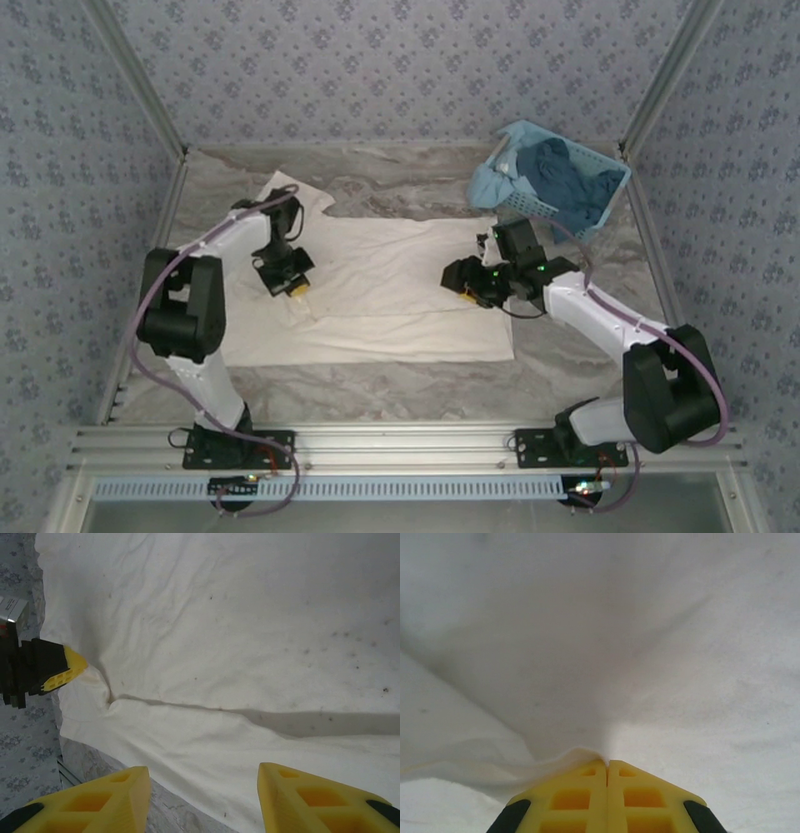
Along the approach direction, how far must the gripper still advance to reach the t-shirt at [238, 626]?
12.4 centimeters
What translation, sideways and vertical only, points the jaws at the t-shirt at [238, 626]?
right: 2.9 centimeters, up: 3.0 centimeters
